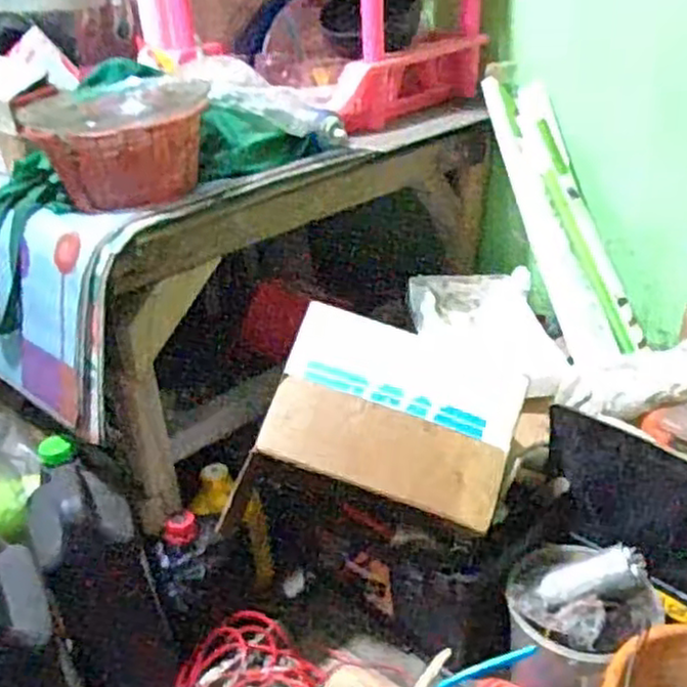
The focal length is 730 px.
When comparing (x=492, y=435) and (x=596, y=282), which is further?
(x=596, y=282)

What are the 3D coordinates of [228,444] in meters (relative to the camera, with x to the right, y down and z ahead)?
(-0.166, 0.147, 1.043)

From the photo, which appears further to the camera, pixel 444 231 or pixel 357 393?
pixel 444 231

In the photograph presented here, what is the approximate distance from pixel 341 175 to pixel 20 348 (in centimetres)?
46.1

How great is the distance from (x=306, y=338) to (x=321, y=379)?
0.189 ft

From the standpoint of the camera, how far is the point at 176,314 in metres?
0.85

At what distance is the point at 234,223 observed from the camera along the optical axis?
856 mm

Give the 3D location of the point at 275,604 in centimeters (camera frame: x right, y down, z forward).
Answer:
(-9.7, 37.5, 102.8)

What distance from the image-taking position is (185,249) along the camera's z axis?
81.6 centimetres

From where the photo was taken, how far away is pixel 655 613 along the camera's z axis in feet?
2.71

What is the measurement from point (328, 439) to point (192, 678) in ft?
1.34

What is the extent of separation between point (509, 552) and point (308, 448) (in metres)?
0.31

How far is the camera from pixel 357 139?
97.6cm

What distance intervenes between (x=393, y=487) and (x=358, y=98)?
511 millimetres

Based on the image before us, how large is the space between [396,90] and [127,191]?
0.45 metres

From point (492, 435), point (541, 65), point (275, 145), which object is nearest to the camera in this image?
point (492, 435)

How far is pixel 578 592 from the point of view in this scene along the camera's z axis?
0.84 meters

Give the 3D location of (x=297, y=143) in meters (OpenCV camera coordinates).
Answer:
(-0.058, -0.250, 0.925)

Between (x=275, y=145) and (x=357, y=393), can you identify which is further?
(x=275, y=145)

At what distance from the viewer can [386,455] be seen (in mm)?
790

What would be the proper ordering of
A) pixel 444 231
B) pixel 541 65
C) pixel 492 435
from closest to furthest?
1. pixel 492 435
2. pixel 541 65
3. pixel 444 231

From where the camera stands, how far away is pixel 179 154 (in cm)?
79.1

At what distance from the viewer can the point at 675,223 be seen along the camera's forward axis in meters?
1.03
